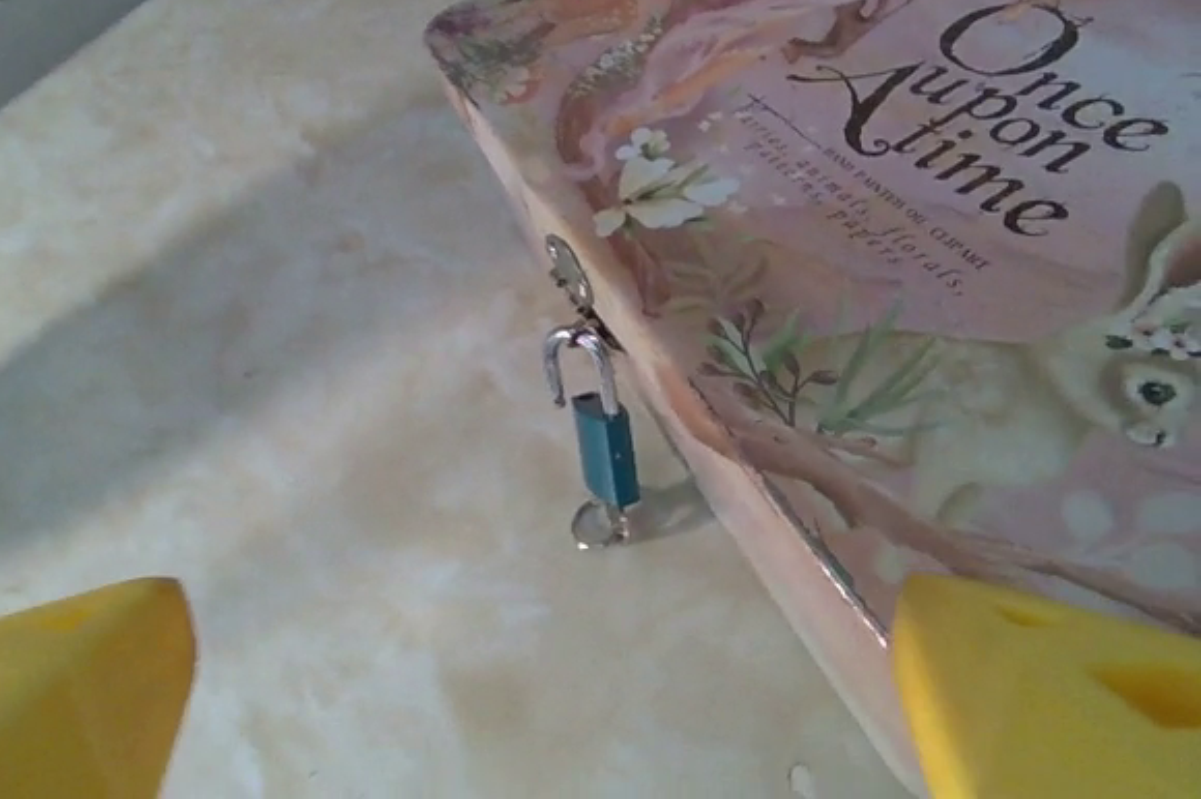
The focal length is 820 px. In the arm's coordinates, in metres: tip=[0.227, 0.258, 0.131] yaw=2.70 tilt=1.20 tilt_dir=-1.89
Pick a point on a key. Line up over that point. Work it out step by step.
Key: at (599, 524)
Spot straight below the gripper: below the image
Error right in the image ≈ -0.020 m
Error up in the image ≈ 0.072 m
Image right, in the arm's axes = (cos(yaw), sin(yaw)) = (cos(2.70), sin(2.70)) = (-0.904, 0.427)
Image up, in the arm's axes = (-sin(yaw), cos(yaw)) = (-0.427, -0.904)
Move = error right × image right + error up × image up = -0.020 × (-0.904, 0.427) + 0.072 × (-0.427, -0.904) = (-0.013, -0.074) m
Target = tip + move = (0.227, 0.258) + (-0.013, -0.074) = (0.214, 0.184) m
Length of the move = √((-0.013)² + (-0.074)²) = 0.075 m
Lined up before the move (within 0.02 m)? 0.075 ≥ 0.02, so no
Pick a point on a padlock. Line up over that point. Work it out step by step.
Padlock: at (603, 448)
Spot straight below the gripper: below the image
Error right in the image ≈ -0.010 m
Error up in the image ≈ 0.078 m
Image right, in the arm's axes = (cos(yaw), sin(yaw)) = (cos(2.70), sin(2.70)) = (-0.904, 0.427)
Image up, in the arm's axes = (-sin(yaw), cos(yaw)) = (-0.427, -0.904)
Move = error right × image right + error up × image up = -0.010 × (-0.904, 0.427) + 0.078 × (-0.427, -0.904) = (-0.024, -0.075) m
Target = tip + move = (0.227, 0.258) + (-0.024, -0.075) = (0.203, 0.183) m
Length of the move = √((-0.024)² + (-0.075)²) = 0.079 m
Lined up before the move (within 0.02 m)? 0.079 ≥ 0.02, so no
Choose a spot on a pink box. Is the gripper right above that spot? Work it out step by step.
Pink box: at (953, 160)
Spot straight below the gripper: below the image
Error right in the image ≈ 0.078 m
Error up in the image ≈ 0.098 m
Image right, in the arm's axes = (cos(yaw), sin(yaw)) = (cos(2.70), sin(2.70)) = (-0.904, 0.427)
Image up, in the arm's axes = (-sin(yaw), cos(yaw)) = (-0.427, -0.904)
Move = error right × image right + error up × image up = 0.078 × (-0.904, 0.427) + 0.098 × (-0.427, -0.904) = (-0.112, -0.055) m
Target = tip + move = (0.227, 0.258) + (-0.112, -0.055) = (0.115, 0.203) m
Length of the move = √((-0.112)² + (-0.055)²) = 0.125 m
Lined up (within 0.02 m)? 0.125 ≥ 0.02, so no
